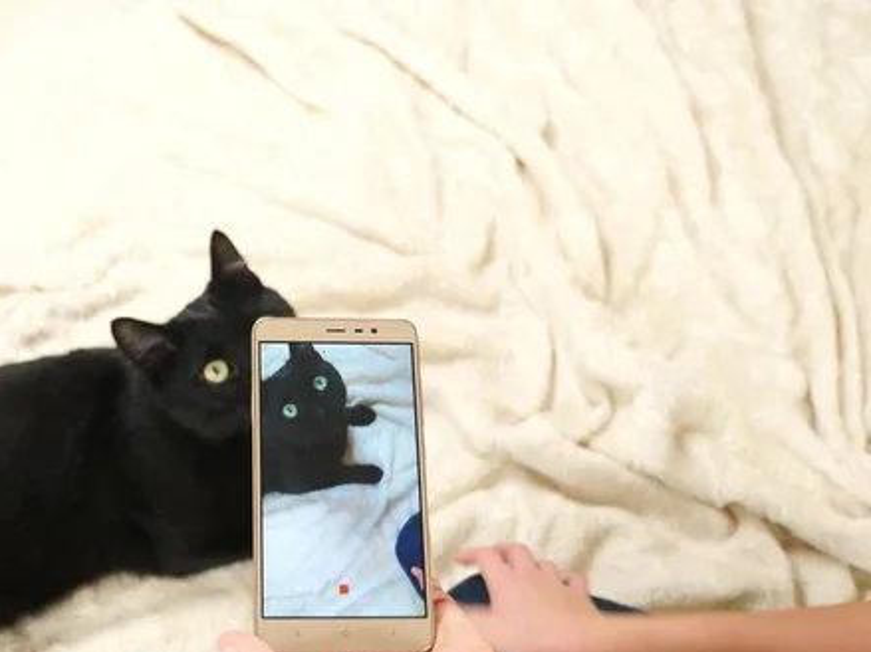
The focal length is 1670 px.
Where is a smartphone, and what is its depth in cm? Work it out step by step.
Position in the image: (340, 488)
Opposite edges: (328, 322), (348, 651)
Size in the image = √((348 − 328)² + (651 − 322)²) = 330 px
Real size ≈ 14.9 cm
Distance = focal length × real size / size in the image = 1670 × 14.9 / 330 = 75.4 cm
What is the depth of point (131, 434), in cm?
82.4
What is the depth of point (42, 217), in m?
0.97
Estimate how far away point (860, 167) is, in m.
0.97
